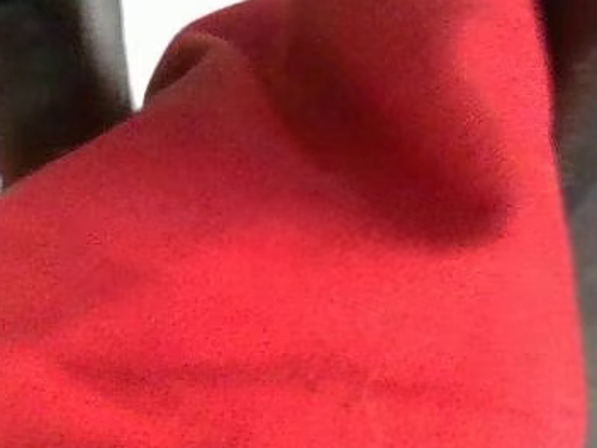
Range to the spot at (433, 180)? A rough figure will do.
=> 6 centimeters or so.
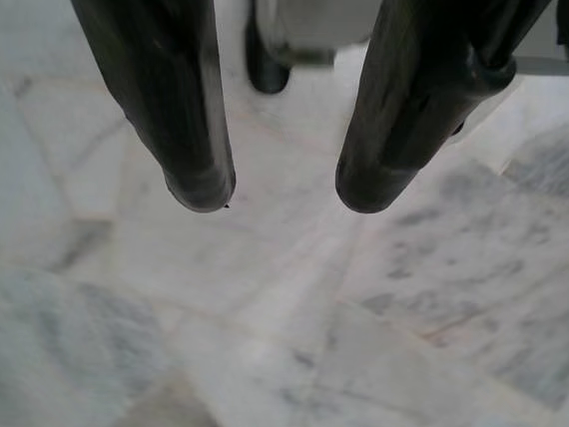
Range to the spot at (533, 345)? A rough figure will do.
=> 77 centimeters or so.
